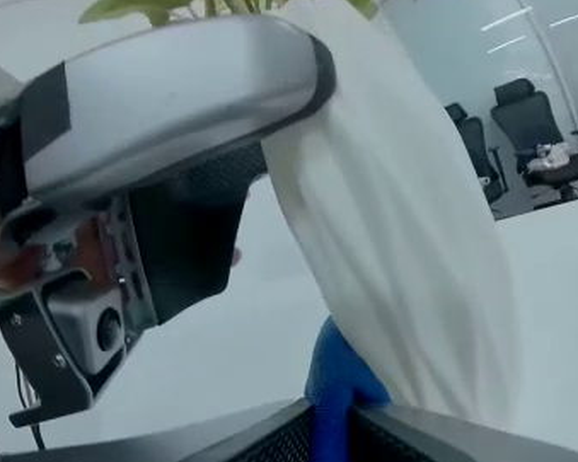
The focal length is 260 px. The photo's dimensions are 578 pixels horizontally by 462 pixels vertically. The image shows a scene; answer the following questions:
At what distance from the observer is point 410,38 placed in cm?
195.0

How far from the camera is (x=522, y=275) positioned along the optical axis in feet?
0.657

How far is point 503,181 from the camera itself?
153.9 cm

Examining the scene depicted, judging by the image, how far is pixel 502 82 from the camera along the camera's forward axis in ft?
5.205

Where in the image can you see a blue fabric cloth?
(336,387)

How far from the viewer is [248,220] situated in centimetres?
97.2

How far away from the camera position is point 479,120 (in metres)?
1.719

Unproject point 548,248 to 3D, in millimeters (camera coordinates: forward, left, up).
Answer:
(203, -287, -9)

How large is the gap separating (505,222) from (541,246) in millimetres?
91

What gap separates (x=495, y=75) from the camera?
1.606m

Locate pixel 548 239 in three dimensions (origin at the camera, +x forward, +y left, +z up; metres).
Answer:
(0.211, -0.298, 0.001)

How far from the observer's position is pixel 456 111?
1.830 metres

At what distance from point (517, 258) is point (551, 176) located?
5.846 feet
